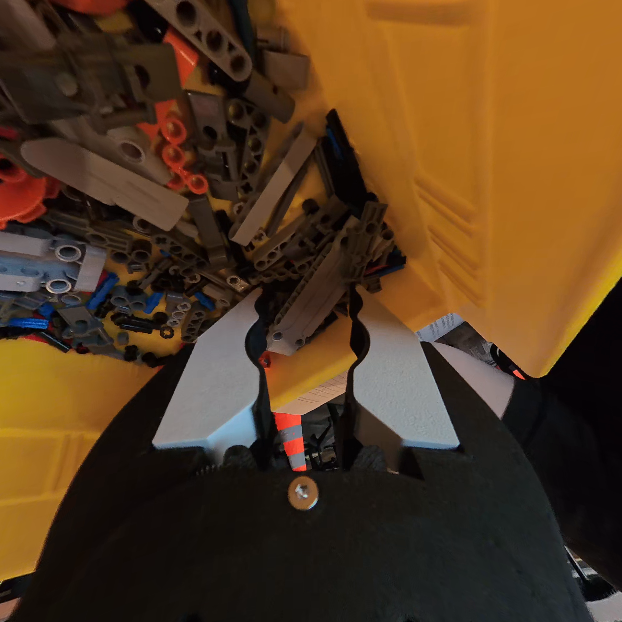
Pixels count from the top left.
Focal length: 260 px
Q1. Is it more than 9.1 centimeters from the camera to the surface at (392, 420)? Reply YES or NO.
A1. NO.

